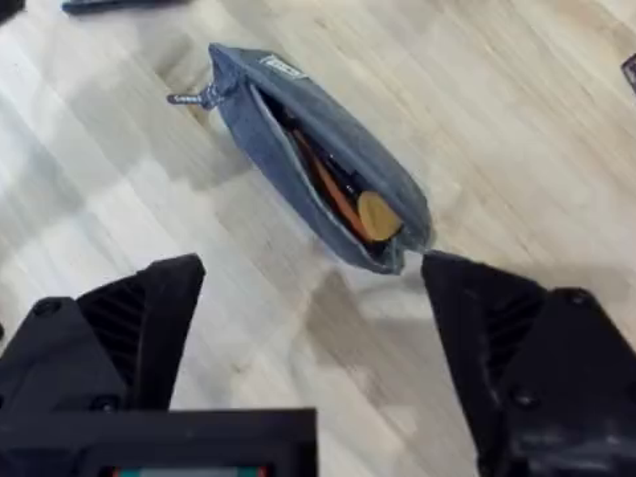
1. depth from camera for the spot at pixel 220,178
About 45.2 centimeters.
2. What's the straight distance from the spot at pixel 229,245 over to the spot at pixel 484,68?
About 27.2 centimeters.
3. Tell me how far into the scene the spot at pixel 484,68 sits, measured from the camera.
About 41.4 centimeters.
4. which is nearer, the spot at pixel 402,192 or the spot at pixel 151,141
The spot at pixel 402,192.
